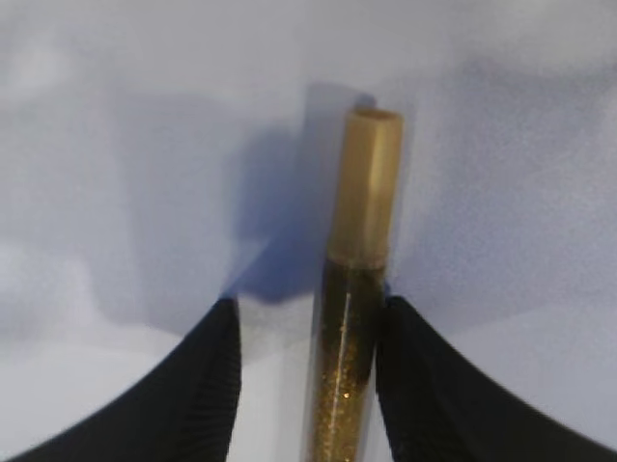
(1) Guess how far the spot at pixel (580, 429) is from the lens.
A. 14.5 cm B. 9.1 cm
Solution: A
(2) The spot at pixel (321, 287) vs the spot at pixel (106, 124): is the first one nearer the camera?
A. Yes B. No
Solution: B
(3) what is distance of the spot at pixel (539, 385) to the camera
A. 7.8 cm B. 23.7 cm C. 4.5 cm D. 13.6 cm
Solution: D
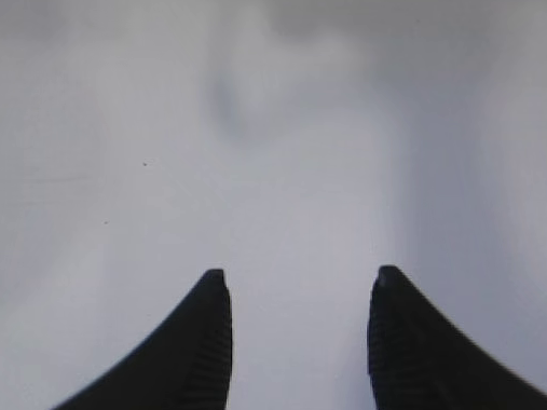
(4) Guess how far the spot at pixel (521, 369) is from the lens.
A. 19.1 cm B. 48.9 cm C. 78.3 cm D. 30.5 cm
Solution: D
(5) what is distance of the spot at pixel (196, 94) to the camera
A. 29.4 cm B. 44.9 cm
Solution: A
